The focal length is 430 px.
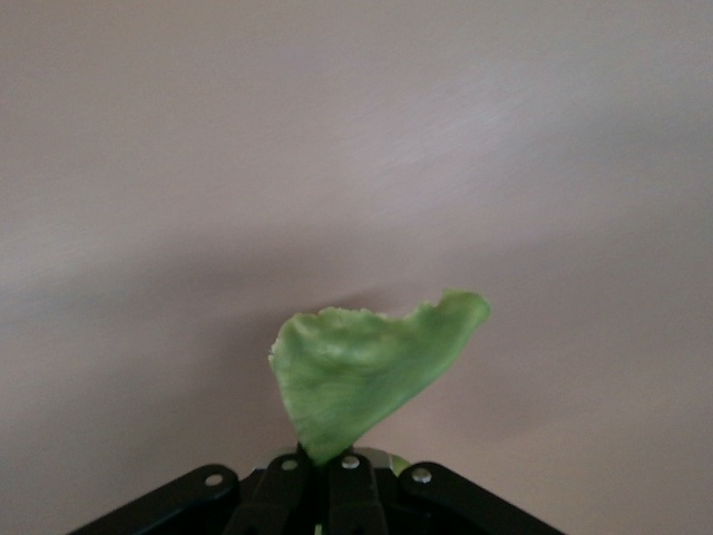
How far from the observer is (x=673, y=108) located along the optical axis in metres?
0.238

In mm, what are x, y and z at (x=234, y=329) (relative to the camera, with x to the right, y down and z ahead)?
(-69, 33, 238)

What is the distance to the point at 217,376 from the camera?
0.241m

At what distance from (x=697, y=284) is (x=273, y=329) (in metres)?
0.249

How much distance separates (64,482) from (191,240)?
0.157m

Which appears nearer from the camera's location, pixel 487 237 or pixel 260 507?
pixel 260 507

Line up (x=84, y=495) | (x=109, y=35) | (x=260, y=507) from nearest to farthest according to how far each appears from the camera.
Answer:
1. (x=260, y=507)
2. (x=109, y=35)
3. (x=84, y=495)

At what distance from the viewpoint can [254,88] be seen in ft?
0.729

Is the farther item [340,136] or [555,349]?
[555,349]

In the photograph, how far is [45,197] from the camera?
0.729 feet

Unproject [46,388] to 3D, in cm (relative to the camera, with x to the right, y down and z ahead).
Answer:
(-17.2, 6.6, 23.5)

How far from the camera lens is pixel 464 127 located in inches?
9.13

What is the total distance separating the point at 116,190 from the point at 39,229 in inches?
1.79

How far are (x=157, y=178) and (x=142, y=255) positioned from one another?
4.2 centimetres

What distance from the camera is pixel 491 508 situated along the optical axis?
96 millimetres

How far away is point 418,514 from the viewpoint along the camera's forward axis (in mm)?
104

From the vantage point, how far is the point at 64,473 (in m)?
0.242

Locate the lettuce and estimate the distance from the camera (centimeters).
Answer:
(373, 368), 13.4 centimeters
